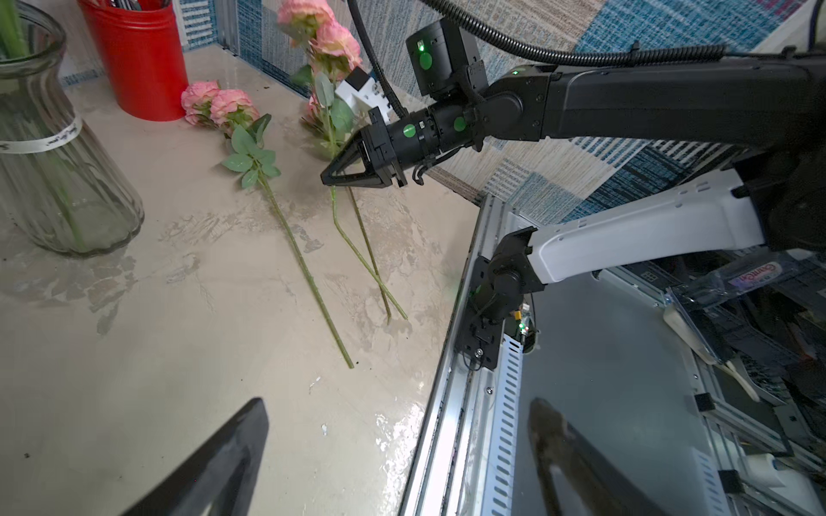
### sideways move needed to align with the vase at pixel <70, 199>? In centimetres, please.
left 32.4 centimeters

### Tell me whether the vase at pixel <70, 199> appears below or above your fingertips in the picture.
above

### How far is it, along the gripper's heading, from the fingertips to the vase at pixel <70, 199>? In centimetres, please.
21.2 centimeters

